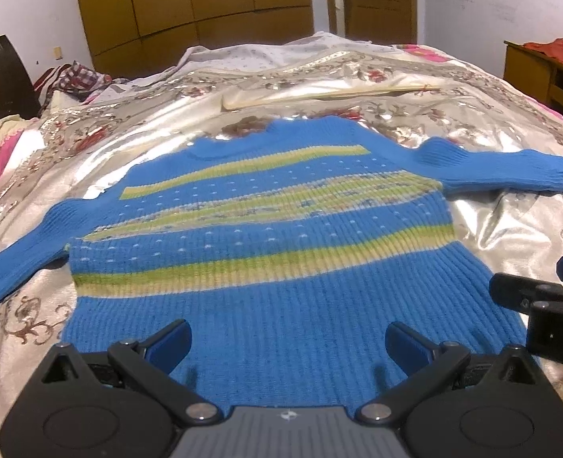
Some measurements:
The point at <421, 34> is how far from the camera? 231.4 centimeters.
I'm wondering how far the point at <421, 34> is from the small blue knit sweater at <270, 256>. 325.0 centimeters.
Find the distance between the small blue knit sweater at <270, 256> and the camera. 21.6 centimeters.
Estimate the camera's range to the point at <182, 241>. 22.6 centimeters.
